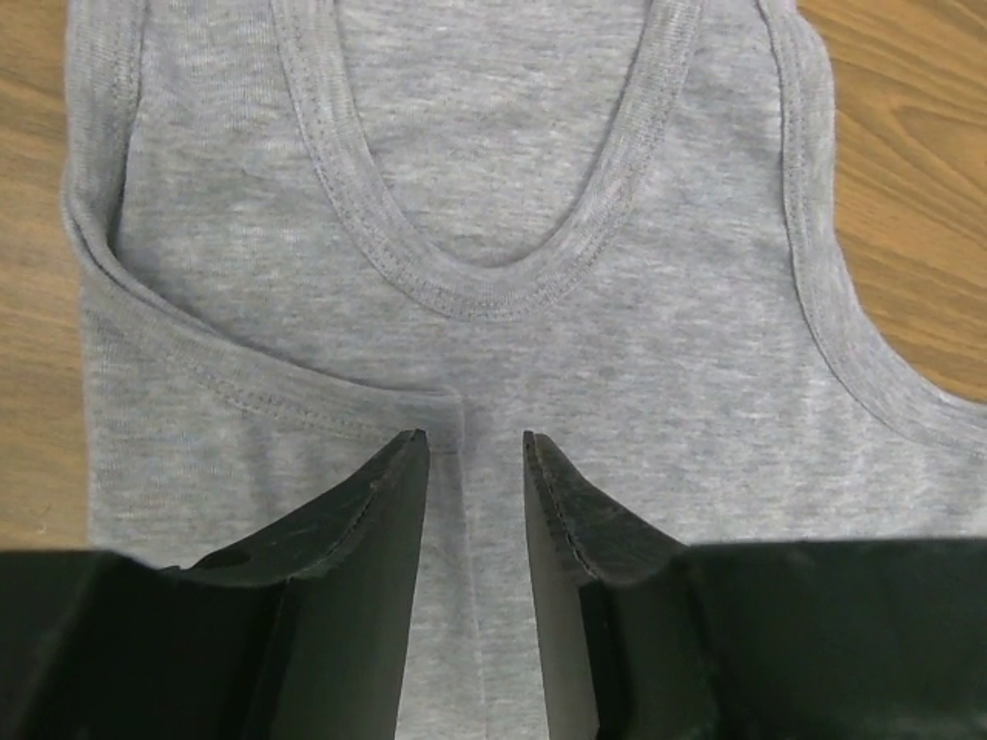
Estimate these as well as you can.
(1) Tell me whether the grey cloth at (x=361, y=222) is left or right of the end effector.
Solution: From what I can see, left.
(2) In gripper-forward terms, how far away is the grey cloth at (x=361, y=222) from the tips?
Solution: 0.051m along the approach axis.
